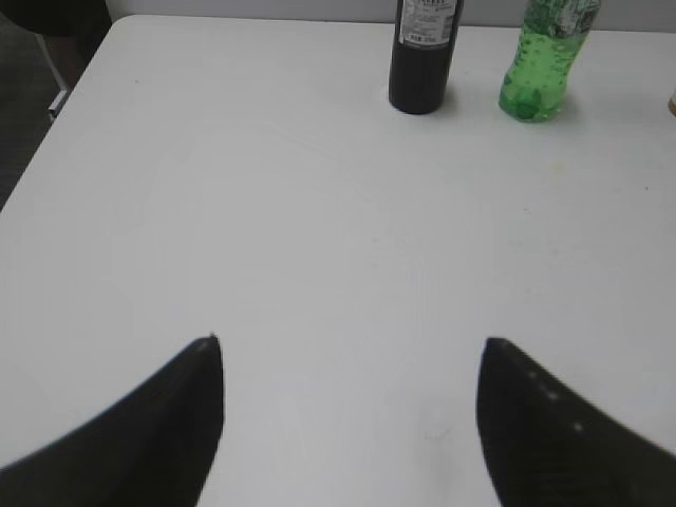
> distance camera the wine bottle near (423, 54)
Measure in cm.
About 48.4cm.
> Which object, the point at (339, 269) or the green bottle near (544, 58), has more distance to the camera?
The green bottle near (544, 58).
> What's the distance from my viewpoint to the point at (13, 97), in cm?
About 175.0cm.
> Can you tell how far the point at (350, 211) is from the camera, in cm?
About 44.8cm.
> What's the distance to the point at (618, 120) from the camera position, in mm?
About 540mm.
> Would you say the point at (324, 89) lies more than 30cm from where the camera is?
Yes.
